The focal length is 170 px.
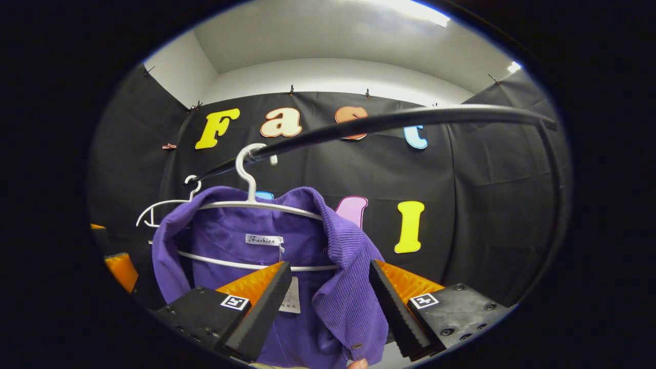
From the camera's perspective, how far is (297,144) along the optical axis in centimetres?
16.2

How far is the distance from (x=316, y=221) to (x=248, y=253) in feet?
0.376

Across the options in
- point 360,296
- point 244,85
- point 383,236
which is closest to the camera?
point 360,296

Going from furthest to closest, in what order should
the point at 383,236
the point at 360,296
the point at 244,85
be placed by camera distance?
the point at 244,85 > the point at 383,236 > the point at 360,296

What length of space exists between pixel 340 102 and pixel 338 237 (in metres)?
0.921

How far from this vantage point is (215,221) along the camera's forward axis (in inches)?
7.48

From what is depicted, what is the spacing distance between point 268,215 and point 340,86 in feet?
4.738

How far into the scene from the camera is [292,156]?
75.1 cm

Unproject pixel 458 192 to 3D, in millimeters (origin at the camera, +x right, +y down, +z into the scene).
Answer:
(775, 30, 762)

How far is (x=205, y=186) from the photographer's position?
0.678 meters

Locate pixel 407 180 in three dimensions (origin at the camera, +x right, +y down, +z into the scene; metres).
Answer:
(0.393, -0.049, 0.768)

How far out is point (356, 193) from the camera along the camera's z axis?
0.735 metres

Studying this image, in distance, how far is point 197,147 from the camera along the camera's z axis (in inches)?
27.54

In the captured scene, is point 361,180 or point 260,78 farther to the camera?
point 260,78

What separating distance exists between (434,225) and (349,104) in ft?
2.969

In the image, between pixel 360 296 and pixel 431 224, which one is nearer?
pixel 360 296

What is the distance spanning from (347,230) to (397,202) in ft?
2.055

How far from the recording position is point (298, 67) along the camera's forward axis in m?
1.295

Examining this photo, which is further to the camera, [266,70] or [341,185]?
[266,70]

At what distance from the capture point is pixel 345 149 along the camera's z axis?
77.7cm

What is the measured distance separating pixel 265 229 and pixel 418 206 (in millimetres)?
762

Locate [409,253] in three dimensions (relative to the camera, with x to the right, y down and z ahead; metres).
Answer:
(0.401, 0.370, 0.699)

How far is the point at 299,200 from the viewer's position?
219 mm
